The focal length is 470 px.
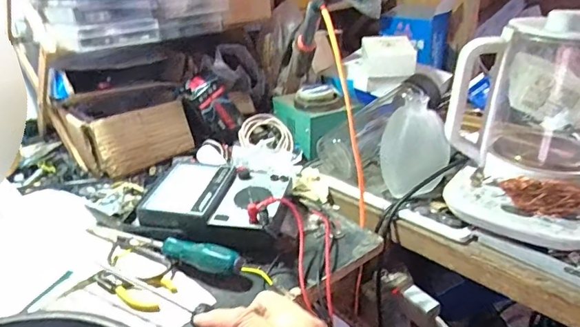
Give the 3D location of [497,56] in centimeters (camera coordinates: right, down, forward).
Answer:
(24.4, -12.5, 55.3)

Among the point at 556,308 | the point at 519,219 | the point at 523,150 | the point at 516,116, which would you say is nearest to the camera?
the point at 556,308

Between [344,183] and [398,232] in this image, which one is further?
[344,183]

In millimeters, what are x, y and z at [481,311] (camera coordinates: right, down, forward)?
(333, 256, 815)

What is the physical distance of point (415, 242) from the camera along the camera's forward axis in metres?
0.57

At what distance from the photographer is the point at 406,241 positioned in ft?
1.90

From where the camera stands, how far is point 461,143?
23.08 inches

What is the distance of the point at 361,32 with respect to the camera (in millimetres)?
1158

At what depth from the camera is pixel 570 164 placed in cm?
53.9

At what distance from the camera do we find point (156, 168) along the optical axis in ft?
2.25

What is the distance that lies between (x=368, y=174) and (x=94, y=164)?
1.308 feet

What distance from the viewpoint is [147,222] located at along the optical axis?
0.55m

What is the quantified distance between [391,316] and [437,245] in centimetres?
19.2

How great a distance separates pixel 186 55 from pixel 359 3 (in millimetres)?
384

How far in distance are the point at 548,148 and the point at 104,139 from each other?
0.57m

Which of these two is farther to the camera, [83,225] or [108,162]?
[108,162]

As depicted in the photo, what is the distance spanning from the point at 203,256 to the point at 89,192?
0.879 feet

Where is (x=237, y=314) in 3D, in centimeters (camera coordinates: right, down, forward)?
(-4.2, 12.0, 37.2)

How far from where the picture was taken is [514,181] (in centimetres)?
50.6

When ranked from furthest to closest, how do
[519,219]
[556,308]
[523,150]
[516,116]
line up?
[516,116]
[523,150]
[519,219]
[556,308]

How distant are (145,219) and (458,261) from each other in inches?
14.21

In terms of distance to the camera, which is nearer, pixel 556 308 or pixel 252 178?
pixel 556 308

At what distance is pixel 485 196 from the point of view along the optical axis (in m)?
0.55
